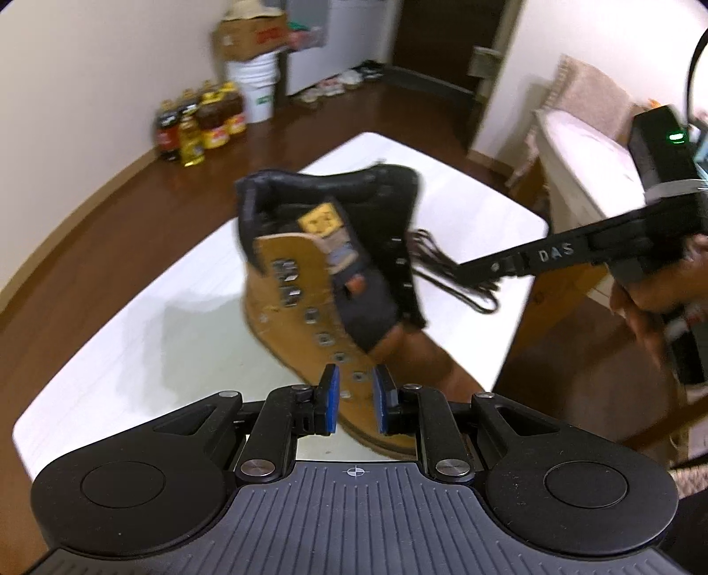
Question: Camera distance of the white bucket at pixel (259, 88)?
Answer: 163.8 cm

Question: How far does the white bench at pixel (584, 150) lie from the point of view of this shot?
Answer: 61.7 cm

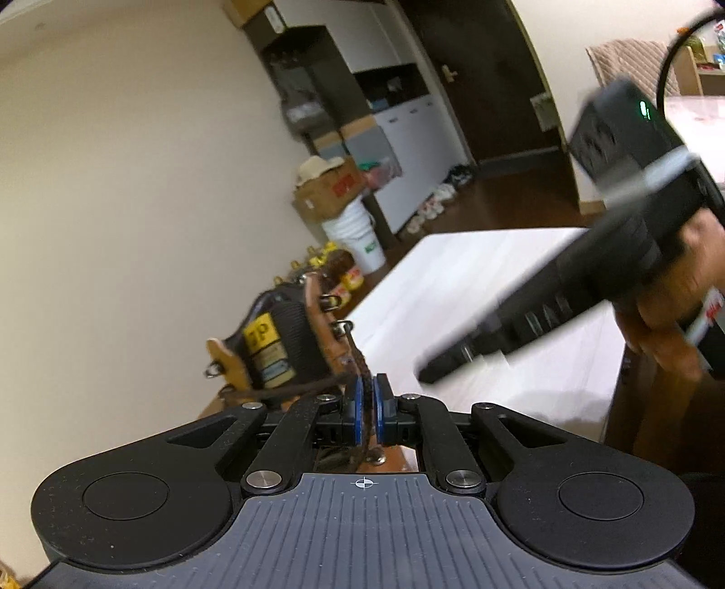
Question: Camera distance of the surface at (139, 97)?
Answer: 137.1 cm

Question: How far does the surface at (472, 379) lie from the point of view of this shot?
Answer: 32.5 cm

